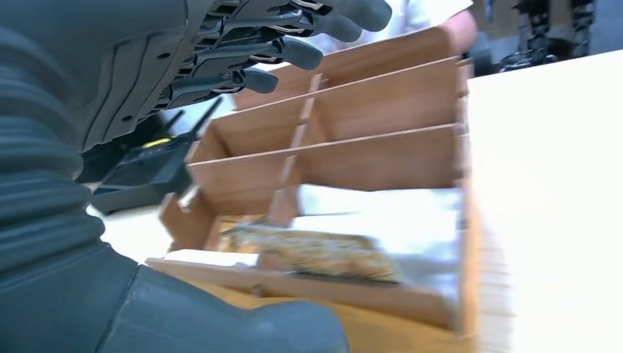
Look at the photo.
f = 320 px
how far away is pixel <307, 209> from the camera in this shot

Pixel <307, 209> sits about 19.5 cm away.

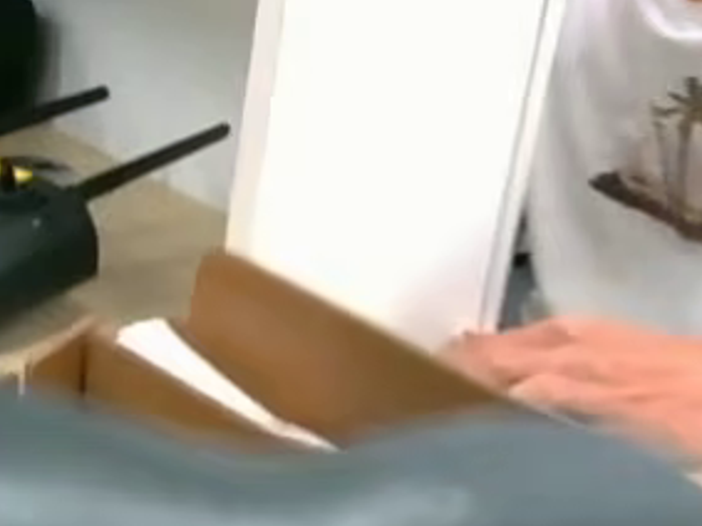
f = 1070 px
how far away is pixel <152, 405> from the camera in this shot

Pixel <152, 405> sits about 27.0 cm away.

